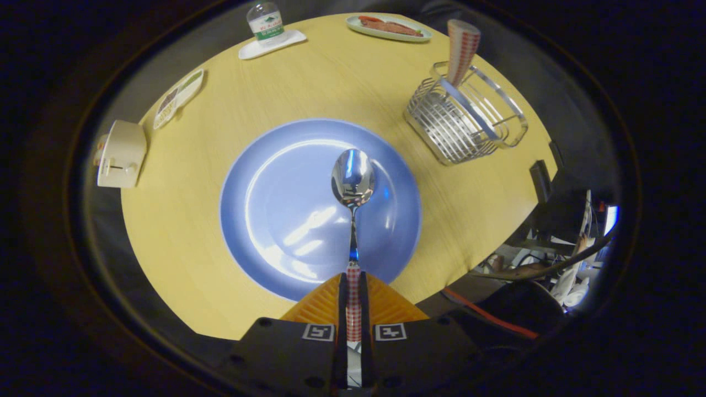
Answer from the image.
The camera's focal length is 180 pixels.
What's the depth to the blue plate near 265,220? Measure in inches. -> Roughly 6.6 in.
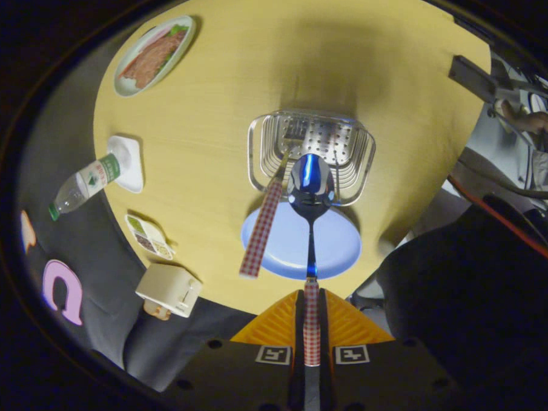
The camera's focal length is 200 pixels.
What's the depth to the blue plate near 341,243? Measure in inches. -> Roughly 12.0 in.
